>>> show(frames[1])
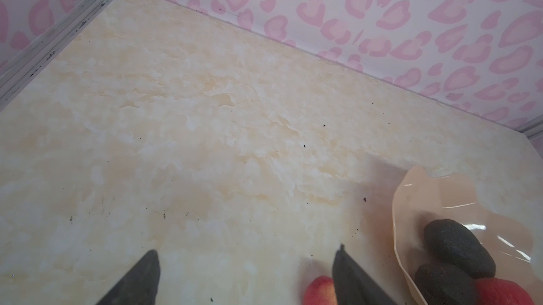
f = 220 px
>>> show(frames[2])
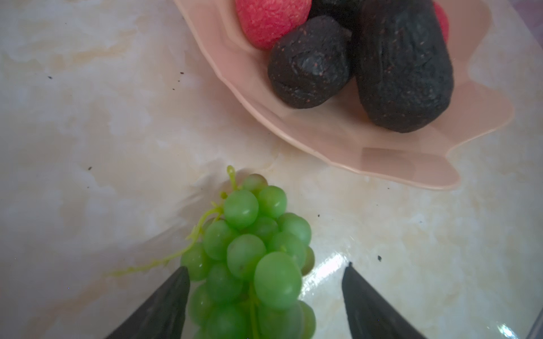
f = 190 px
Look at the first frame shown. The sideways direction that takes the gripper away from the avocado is left.
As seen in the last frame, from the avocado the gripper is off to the left.
